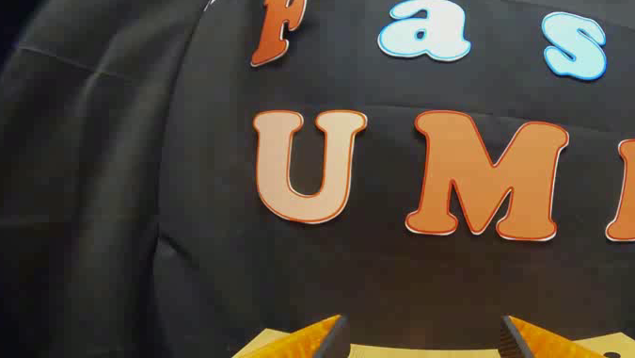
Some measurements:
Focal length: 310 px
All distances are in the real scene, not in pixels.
### Determine the distance from the spot at pixel column 461, row 92 to the spot at pixel column 338, row 181.
I'd say 14.3in.

### Determine the distance from the spot at pixel column 340, row 82 to the spot at pixel column 425, row 94.
I'd say 8.3in.

### Determine the distance from the spot at pixel column 480, row 219 to the spot at pixel column 492, row 8.
I'd say 25.4in.

### What's the difference between how far the spot at pixel column 340, row 82 is and how far the spot at pixel column 461, row 92 is from the camera?
4.1in behind.

### distance from camera to the spot at pixel column 492, row 8?
Somewhere near 23.1in.

### is the spot at pixel column 222, row 57 more distant from the lens than the spot at pixel column 425, row 94
Yes

### Of the spot at pixel column 480, row 219 and the spot at pixel column 338, row 181, which is a longer way from the camera?
The farther one is the spot at pixel column 338, row 181.

